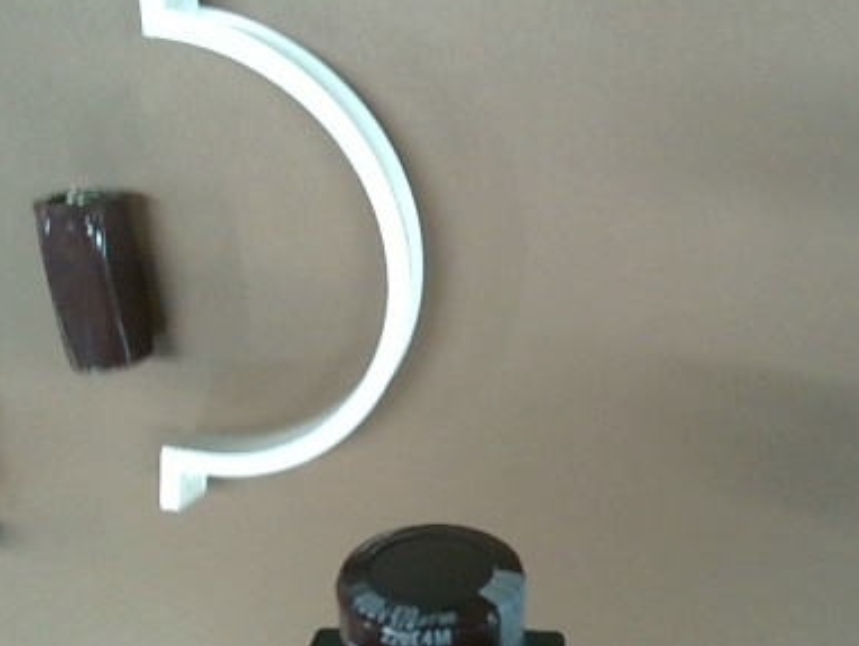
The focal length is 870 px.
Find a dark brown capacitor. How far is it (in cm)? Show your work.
Pixel: (86, 226)
Edge pixels: (78, 192), (114, 368)
Size in pixels = sqrt((114 - 78)**2 + (368 - 192)**2) = 180 px
Physical size ~ 6.3 cm
Distance = focal length * physical size / size in pixels = 870 * 6.3 / 180 = 30.4 cm
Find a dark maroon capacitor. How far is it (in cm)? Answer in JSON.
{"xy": [430, 595], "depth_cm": 13.1}
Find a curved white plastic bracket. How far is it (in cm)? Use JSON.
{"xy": [172, 10], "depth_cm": 26.5}
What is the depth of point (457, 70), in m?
0.28
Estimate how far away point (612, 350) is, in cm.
31.0
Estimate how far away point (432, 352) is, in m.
0.32
